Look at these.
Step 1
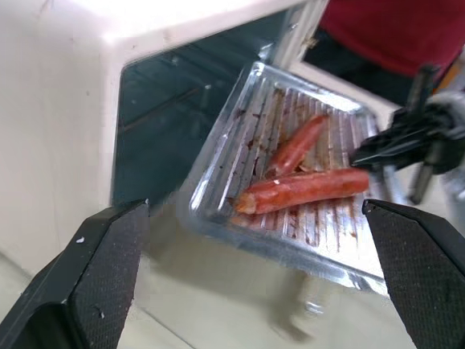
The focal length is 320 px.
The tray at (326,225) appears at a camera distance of 20 cm.
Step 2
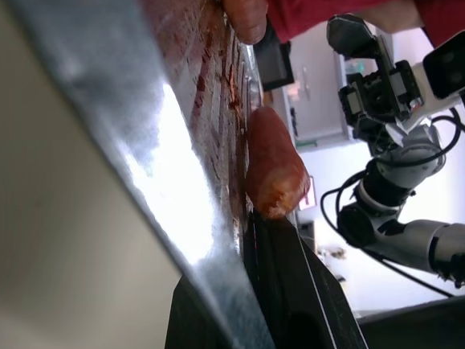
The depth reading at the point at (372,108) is 28 cm.
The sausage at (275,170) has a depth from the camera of 8 cm.
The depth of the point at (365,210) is 41 cm.
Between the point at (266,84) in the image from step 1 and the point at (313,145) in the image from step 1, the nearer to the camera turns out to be the point at (313,145) in the image from step 1.
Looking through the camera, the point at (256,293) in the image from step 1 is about 25 cm away.
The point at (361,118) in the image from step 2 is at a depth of 29 cm.
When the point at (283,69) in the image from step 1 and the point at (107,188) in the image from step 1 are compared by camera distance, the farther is the point at (283,69) in the image from step 1.
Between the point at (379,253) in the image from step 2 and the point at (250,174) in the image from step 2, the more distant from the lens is the point at (379,253) in the image from step 2.
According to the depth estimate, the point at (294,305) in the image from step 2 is 6 cm from the camera.
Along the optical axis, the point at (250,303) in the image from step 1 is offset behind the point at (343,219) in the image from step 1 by 4 cm.
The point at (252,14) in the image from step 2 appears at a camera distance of 11 cm.
